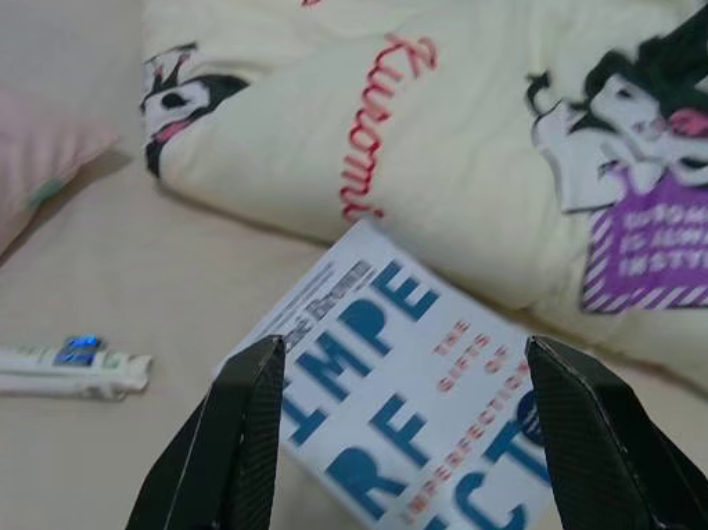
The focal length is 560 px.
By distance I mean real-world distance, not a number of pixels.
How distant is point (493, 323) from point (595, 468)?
0.271m

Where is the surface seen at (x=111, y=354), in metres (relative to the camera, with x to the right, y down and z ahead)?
(-0.151, 0.056, 0.350)

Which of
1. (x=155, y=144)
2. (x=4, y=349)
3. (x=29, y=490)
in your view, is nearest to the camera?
(x=29, y=490)

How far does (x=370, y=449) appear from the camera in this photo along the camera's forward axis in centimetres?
32.0

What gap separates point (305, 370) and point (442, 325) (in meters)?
0.090

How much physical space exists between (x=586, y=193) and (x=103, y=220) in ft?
1.118

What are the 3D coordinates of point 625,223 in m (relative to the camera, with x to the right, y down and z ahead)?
(0.159, -0.024, 0.330)

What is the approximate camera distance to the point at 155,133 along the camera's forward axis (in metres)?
0.416

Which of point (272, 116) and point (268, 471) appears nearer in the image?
point (268, 471)

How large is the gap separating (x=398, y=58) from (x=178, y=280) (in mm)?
217

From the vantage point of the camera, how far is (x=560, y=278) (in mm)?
338

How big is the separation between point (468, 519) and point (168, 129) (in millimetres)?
329

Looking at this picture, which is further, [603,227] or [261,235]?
[261,235]

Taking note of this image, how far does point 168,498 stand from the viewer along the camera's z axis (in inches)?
2.74

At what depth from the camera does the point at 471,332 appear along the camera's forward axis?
13.69 inches

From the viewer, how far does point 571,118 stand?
37.5cm

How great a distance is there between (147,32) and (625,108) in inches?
15.82

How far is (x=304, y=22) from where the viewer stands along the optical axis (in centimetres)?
51.6

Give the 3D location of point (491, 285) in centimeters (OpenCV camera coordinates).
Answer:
(8.6, 1.3, 35.5)

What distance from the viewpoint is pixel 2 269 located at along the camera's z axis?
0.398 m

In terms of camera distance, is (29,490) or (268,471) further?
(29,490)

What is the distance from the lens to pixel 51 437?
330 millimetres

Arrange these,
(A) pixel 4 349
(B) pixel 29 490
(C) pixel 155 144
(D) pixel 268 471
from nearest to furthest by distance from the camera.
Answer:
(D) pixel 268 471 → (B) pixel 29 490 → (A) pixel 4 349 → (C) pixel 155 144
